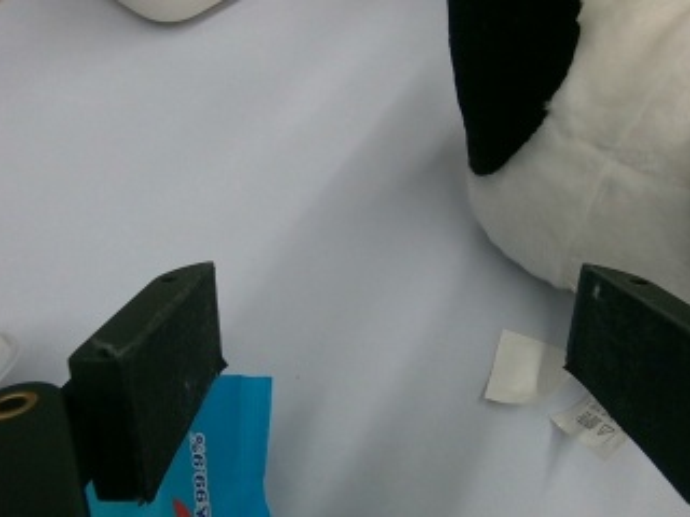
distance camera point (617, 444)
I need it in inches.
~6.7 in
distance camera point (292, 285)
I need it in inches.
~8.6 in
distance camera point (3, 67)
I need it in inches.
~11.7 in
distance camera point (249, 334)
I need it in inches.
~8.2 in
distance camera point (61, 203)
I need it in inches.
~9.6 in
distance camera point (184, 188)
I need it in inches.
~9.8 in
